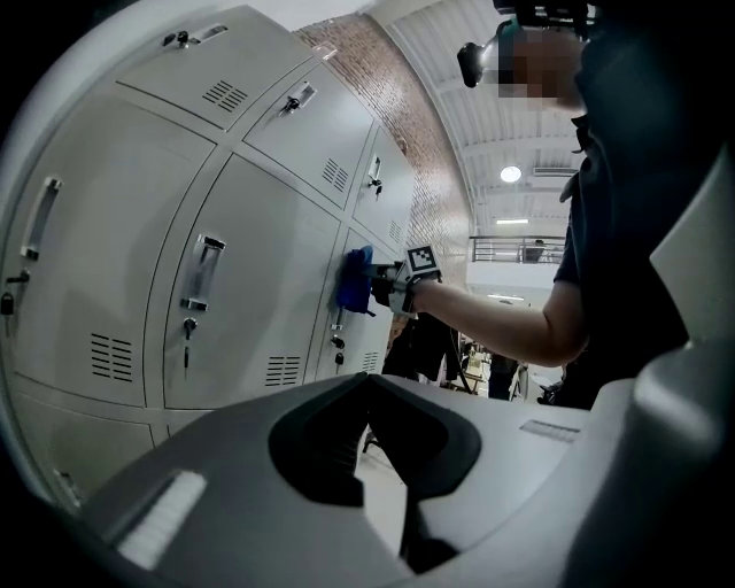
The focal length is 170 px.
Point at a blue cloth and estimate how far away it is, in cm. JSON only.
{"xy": [353, 288], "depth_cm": 40.8}
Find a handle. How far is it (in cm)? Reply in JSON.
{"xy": [208, 248], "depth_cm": 19.7}
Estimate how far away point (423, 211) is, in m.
2.018
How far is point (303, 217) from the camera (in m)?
0.317
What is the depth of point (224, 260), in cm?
21.8
